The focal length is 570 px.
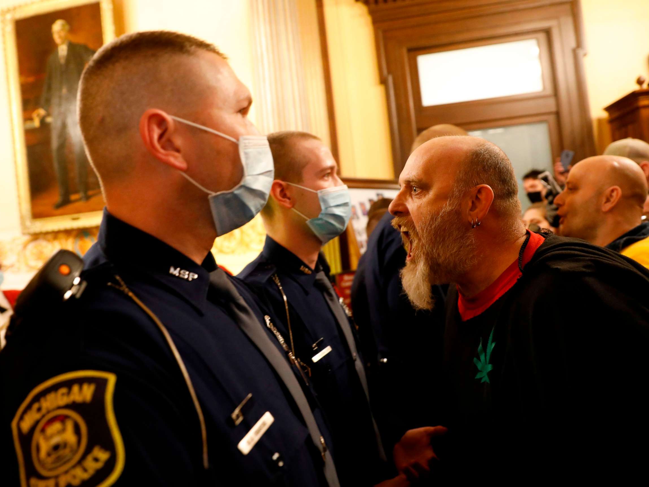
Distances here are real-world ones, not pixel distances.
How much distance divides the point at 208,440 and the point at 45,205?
603cm

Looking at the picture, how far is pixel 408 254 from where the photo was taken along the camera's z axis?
2215mm

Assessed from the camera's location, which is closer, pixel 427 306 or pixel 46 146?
pixel 427 306

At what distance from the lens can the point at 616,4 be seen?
664 cm

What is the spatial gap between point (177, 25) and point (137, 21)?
495 millimetres

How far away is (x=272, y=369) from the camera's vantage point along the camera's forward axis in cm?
131

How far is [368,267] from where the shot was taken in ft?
9.38

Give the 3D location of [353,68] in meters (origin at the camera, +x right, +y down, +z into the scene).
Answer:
(0.35, -2.12, 6.93)

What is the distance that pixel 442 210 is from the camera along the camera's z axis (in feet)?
6.54

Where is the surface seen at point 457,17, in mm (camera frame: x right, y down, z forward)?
(1577, -2681, 6773)

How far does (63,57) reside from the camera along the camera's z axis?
20.3ft

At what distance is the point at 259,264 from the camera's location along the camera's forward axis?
225 cm

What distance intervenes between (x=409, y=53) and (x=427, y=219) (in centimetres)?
540

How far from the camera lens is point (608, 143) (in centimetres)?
660

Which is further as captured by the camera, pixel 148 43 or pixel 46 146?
pixel 46 146

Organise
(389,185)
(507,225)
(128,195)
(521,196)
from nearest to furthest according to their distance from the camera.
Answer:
1. (128,195)
2. (507,225)
3. (389,185)
4. (521,196)

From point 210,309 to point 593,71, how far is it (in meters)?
6.74

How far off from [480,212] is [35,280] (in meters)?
1.41

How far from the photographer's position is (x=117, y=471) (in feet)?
2.83

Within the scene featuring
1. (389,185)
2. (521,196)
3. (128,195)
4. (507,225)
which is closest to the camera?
(128,195)

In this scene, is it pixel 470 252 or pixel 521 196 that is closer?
pixel 470 252

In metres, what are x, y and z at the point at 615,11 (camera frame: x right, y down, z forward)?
(3.37, -2.69, 6.64)

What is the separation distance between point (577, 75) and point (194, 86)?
642cm
